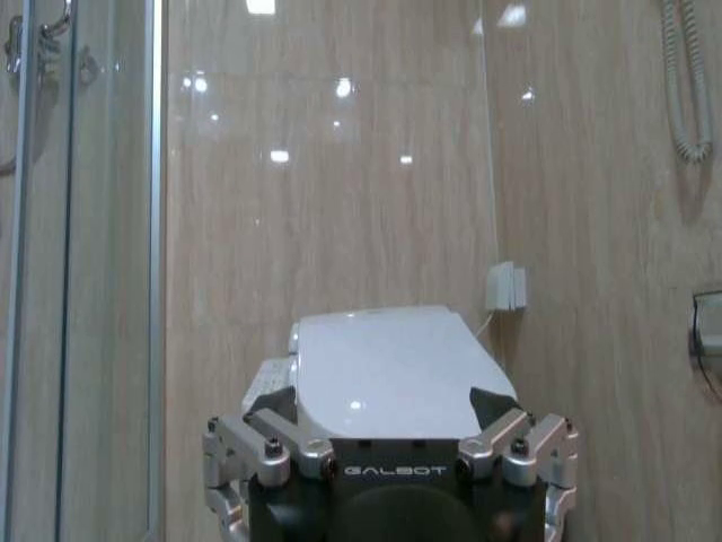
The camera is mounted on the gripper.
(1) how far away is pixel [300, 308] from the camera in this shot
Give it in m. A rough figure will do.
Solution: That's 1.14 metres.
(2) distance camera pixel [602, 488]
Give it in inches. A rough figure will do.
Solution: About 33 inches.
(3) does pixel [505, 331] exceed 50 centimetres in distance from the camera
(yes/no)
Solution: Yes
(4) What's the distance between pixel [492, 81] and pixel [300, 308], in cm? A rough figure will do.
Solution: Close to 89 centimetres.
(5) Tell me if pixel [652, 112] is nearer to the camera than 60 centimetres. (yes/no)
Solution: No
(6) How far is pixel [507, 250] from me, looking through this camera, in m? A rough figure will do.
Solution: It's roughly 1.22 metres from the lens.
